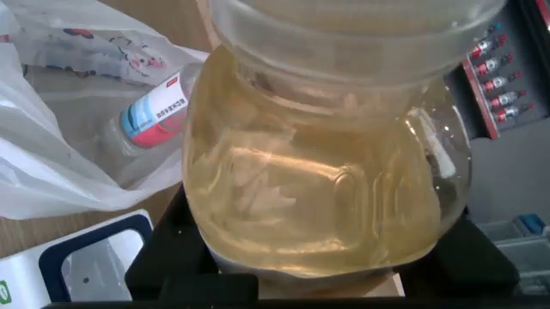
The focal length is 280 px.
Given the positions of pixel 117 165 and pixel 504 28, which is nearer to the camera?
pixel 117 165

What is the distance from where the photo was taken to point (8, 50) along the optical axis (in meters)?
0.188

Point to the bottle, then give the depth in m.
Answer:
(147, 116), 0.296 m

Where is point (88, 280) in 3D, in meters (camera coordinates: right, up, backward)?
(-0.156, -0.107, -0.231)

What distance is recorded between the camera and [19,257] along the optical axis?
8.17 inches

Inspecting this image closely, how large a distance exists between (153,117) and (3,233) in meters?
0.161

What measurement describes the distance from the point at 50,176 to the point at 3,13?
0.118 meters

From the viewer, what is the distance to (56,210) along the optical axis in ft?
0.812

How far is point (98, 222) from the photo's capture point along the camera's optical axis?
0.297 m

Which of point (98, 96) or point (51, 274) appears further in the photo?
point (98, 96)

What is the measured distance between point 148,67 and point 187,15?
0.720 feet

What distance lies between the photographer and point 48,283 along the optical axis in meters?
0.209

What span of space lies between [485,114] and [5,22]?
2164 mm

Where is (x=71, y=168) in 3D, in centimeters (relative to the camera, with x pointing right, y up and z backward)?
(-17.1, -1.4, -23.3)

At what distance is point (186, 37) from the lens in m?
0.529

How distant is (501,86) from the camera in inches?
66.15

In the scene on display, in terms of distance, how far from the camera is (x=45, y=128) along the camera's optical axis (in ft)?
0.731

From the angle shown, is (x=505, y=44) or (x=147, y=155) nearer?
(x=147, y=155)
